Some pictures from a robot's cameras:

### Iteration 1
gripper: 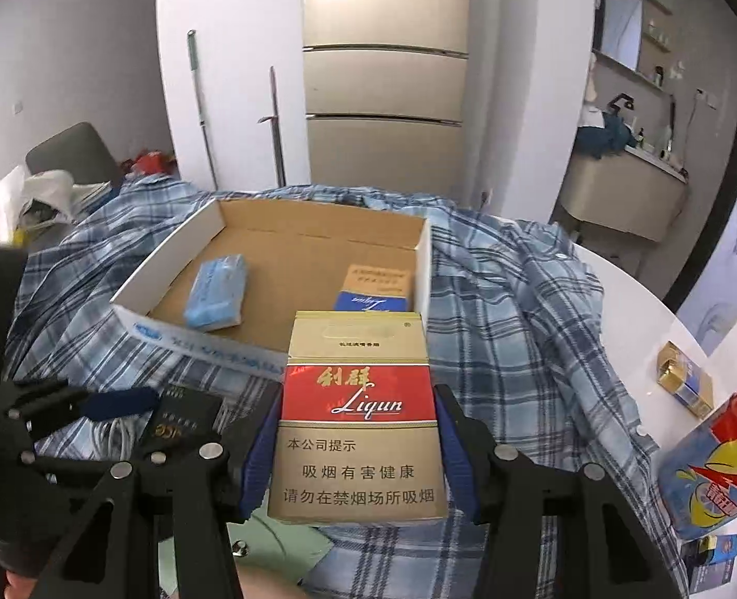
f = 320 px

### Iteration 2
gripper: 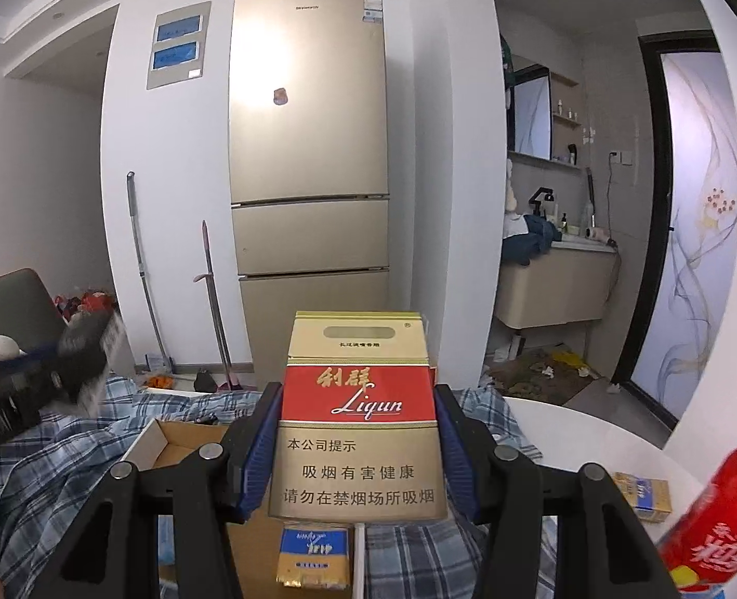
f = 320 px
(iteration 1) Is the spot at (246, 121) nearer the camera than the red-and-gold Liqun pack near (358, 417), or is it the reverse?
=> The red-and-gold Liqun pack near (358, 417)
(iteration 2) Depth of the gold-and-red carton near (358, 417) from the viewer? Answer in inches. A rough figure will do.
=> About 4 inches
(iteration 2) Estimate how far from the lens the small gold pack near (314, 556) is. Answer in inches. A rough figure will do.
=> About 7 inches
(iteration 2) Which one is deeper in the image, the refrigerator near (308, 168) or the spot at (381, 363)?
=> The refrigerator near (308, 168)
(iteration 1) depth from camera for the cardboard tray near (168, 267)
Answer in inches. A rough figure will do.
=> About 10 inches
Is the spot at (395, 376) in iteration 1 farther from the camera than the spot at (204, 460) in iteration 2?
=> Yes
